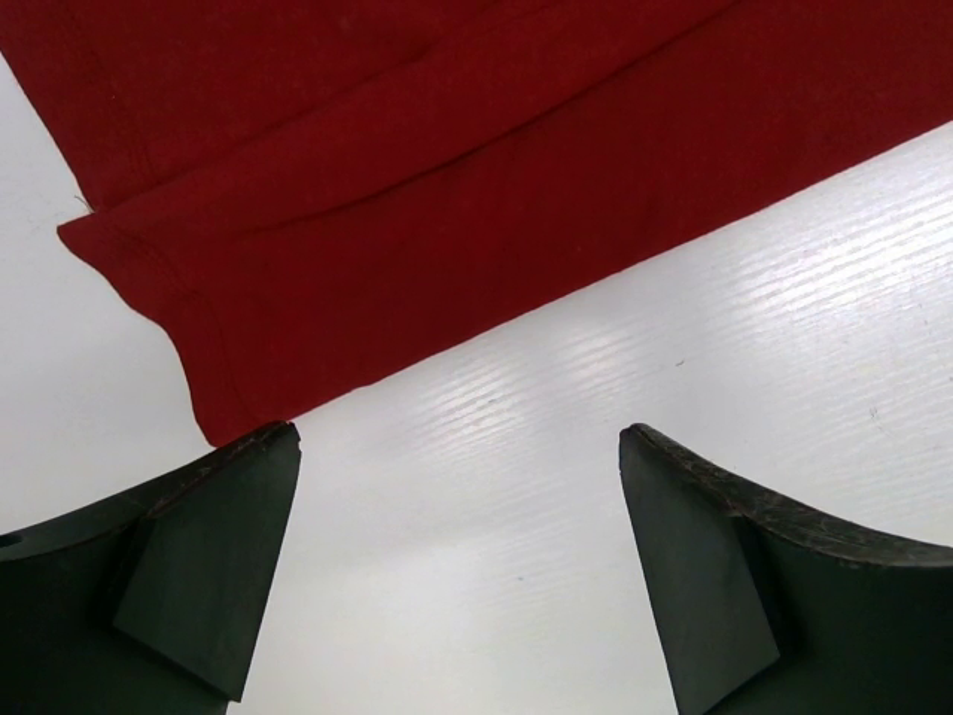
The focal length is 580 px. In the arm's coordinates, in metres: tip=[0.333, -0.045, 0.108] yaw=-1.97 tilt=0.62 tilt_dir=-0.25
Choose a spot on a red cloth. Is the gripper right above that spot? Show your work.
Red cloth: pixel (338, 186)
Going straight down, the gripper lands at: (490, 342)
Offset right in the image ≈ -0.055 m
Offset up in the image ≈ 0.061 m
Image right, in the arm's axes = (cos(yaw), sin(yaw)) = (cos(-1.97), sin(-1.97)) = (-0.389, -0.921)
Image up, in the arm's axes = (-sin(yaw), cos(yaw)) = (0.921, -0.389)
Move = offset right × image right + offset up × image up = -0.055 × (-0.389, -0.921) + 0.061 × (0.921, -0.389) = (0.078, 0.027) m
New position = tip + move = (0.333, -0.045) + (0.078, 0.027) = (0.411, -0.018) m
Distance to move = √(0.078² + 0.027²) = 0.083 m
Lined up (within 0.02 m)? 0.083 ≥ 0.02, so no
